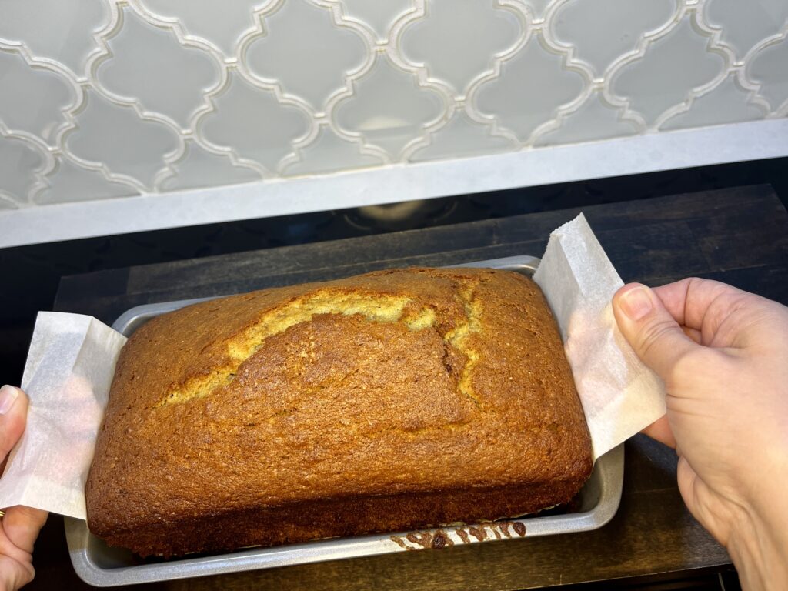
Looking at this photo, what's the depth of the baked loaf of bread at (338, 414), in mm? Format: JSON -> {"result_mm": 412}
Does the gap between the lens and the surface at (85, 250) exceed 290 mm? Format: JSON -> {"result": true}
The surface at (91, 207) and the surface at (249, 58): which one is nearer to the camera? Format: JSON -> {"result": "surface at (249, 58)"}
Now find how far the surface at (249, 58) is from the baked loaf of bread at (338, 414). I need it in mm. Format: JSON -> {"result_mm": 206}
